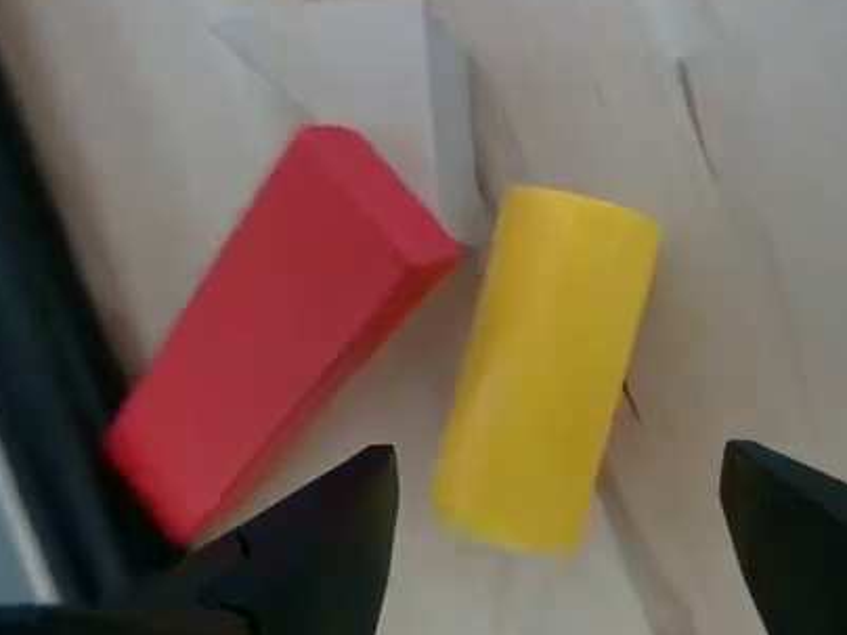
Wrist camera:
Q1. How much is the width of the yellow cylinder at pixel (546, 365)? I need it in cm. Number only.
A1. 2.8

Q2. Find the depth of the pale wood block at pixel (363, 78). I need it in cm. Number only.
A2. 11.2

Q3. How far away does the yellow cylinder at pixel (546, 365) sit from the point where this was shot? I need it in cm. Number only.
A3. 11.2

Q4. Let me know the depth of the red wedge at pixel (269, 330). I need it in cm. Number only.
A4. 11.4

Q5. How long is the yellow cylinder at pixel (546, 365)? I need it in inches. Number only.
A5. 2.3

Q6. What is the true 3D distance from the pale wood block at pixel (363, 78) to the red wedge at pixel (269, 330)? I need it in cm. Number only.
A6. 4.5

